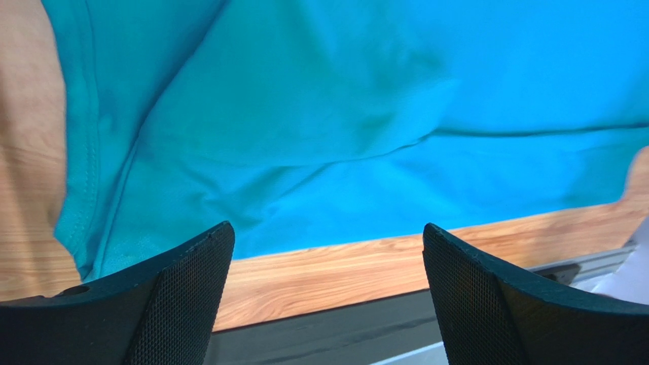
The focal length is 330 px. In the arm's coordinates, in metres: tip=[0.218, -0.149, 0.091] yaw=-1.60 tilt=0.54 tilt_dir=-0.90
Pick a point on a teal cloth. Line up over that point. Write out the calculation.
Teal cloth: pixel (332, 122)
Spot straight below the gripper: (276, 155)
Offset right in the picture ≈ 0.040 m
Offset up in the picture ≈ 0.017 m
Picture right, in the arm's axes = (cos(yaw), sin(yaw)) = (cos(-1.60), sin(-1.60)) = (-0.029, -1.000)
Picture up, in the arm's axes = (-sin(yaw), cos(yaw)) = (1.000, -0.029)
Move = offset right * picture right + offset up * picture up = 0.040 * (-0.029, -1.000) + 0.017 * (1.000, -0.029) = (0.016, -0.040) m
New position = tip + move = (0.218, -0.149) + (0.016, -0.040) = (0.234, -0.189) m
Length of the move = sqrt(0.016^2 + (-0.040)^2) = 0.043 m
Lined up before moving (within 0.02 m)? 0.043 >= 0.02, so no
